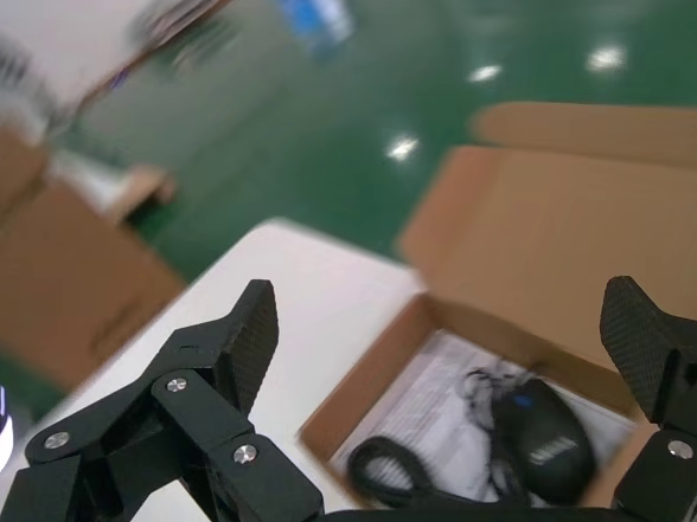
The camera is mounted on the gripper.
1. Check whether the surface at (280, 345) lies at a greater depth than the mouse at pixel (545, 439). (yes/no)
yes
2. Check whether the surface at (480, 371) lies at a greater depth than the surface at (56, 242). (yes/no)
no
3. Check whether the surface at (397, 287) lies at a greater depth than the surface at (123, 328). (yes/no)
no
4. Check whether the surface at (550, 330) lies at a greater depth than the surface at (57, 513). (yes/no)
yes
